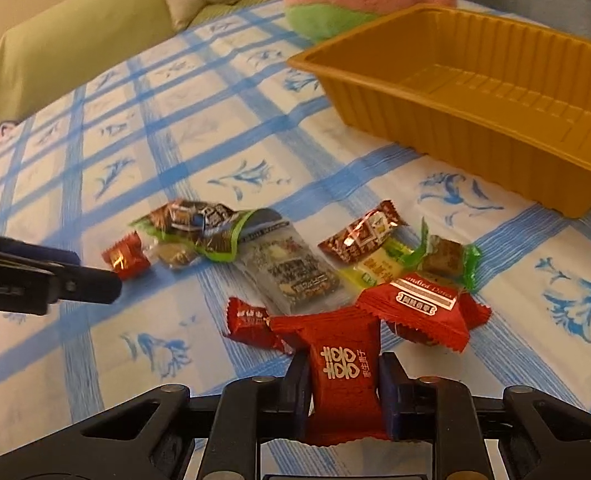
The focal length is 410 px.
From where the picture was taken, pixel [211, 359] is about 22.7 cm away.
From the viewpoint of this photo, pixel [499, 147] is 23.0 cm away.
The distance of pixel [15, 83] from pixel [201, 392] is about 150.4 cm.
Along the camera's viewing axis, pixel [201, 392] is 21.3 cm out.
A straight line from pixel [69, 81] to pixel [499, 147] would be 148.7 cm long.
A string stretched from pixel [211, 359] to pixel [16, 58] would measure 150.0 cm.
